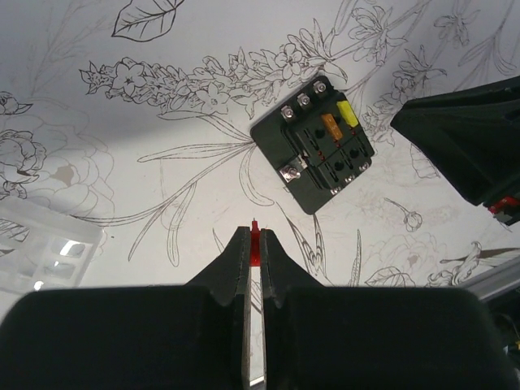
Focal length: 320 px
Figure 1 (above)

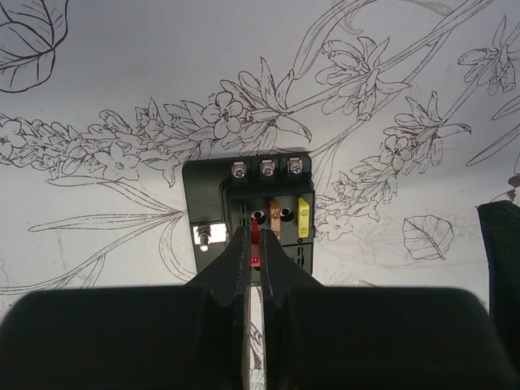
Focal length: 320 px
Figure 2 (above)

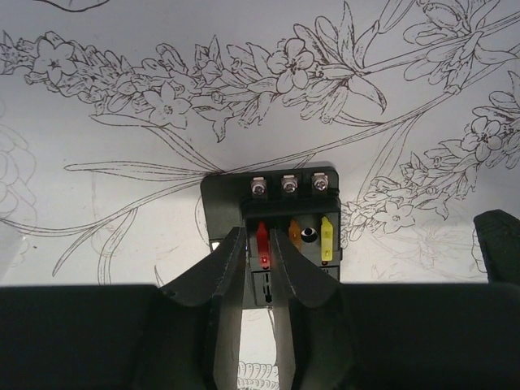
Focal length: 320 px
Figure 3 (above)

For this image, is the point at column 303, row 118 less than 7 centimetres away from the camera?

nope

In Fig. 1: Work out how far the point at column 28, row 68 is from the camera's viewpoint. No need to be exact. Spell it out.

eighteen centimetres

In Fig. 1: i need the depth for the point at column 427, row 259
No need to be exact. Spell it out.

thirty-two centimetres

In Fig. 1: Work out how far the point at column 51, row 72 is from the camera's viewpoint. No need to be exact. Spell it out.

eighteen centimetres

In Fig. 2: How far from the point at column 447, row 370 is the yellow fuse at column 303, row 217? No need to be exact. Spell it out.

fourteen centimetres

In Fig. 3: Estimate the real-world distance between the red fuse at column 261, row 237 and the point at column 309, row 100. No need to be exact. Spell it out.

seven centimetres

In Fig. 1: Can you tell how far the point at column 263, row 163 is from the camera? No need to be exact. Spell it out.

twenty-four centimetres

